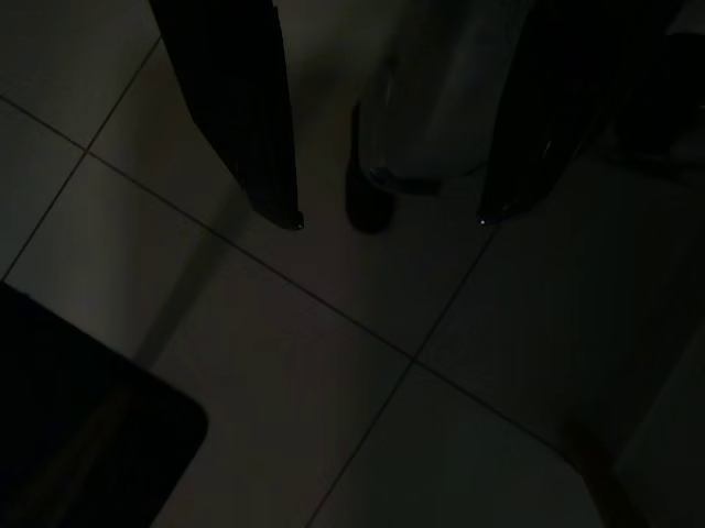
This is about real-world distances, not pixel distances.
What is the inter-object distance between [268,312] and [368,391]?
0.198 metres

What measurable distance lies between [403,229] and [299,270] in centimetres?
17.4

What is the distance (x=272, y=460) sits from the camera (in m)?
0.680

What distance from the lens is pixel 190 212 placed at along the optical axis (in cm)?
67.9

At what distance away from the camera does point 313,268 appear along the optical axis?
0.678 meters

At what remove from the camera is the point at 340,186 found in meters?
0.678

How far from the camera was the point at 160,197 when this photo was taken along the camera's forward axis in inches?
26.77

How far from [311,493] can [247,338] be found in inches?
10.39

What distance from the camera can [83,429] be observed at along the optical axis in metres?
0.524

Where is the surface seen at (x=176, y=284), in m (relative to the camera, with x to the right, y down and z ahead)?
(-0.278, 0.016, 0.678)

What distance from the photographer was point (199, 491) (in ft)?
2.228

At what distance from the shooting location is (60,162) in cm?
68.2

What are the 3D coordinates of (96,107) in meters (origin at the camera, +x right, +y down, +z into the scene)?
(-0.411, -0.266, 0.682)

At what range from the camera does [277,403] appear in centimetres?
67.9

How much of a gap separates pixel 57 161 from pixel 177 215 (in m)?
0.214

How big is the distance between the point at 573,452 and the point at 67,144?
35.34 inches

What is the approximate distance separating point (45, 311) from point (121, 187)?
229 millimetres

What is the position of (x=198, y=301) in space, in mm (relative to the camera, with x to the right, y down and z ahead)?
(-243, 43, 677)
